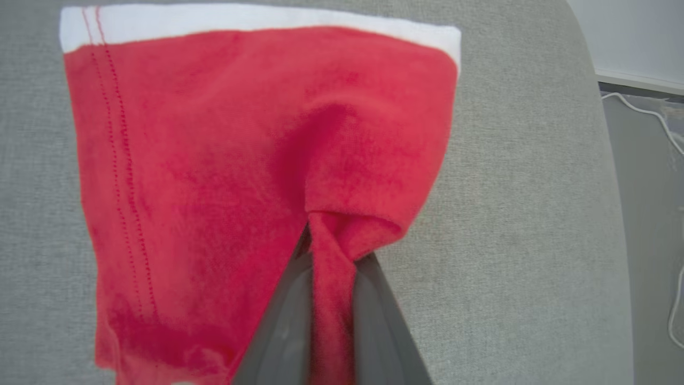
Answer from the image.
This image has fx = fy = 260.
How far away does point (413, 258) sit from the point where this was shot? 0.160 m
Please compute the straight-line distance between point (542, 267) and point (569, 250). 0.025 m
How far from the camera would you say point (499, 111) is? 0.182 m
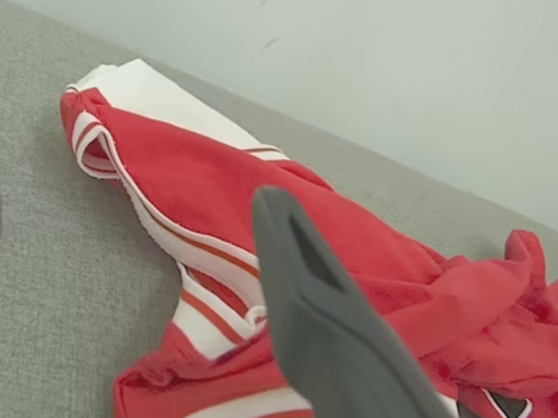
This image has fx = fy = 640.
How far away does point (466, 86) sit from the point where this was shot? 0.738 m
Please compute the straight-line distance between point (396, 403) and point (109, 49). 0.379 m
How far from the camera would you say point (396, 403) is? 0.071 m
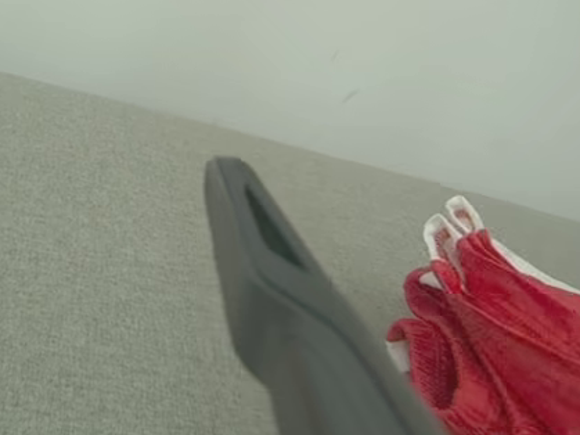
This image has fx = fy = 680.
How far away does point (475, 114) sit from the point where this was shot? 0.744 m
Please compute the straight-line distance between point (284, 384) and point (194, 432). 0.201 m
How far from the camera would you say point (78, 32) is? 0.576 m
